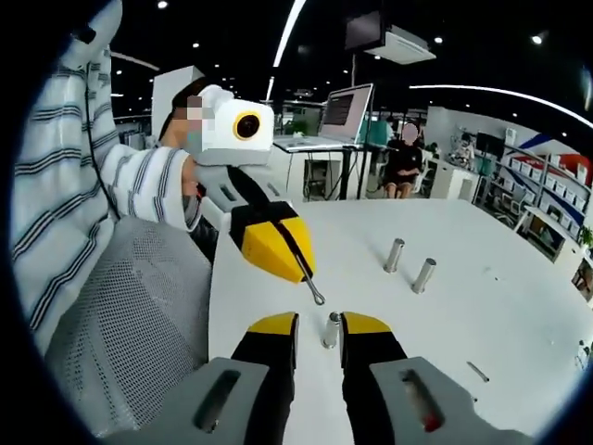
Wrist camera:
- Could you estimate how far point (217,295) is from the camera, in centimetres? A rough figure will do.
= 27
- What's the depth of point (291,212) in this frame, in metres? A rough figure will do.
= 0.16
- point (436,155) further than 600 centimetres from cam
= no
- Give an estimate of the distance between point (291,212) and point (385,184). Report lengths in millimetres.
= 2236
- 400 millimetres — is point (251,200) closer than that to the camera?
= yes
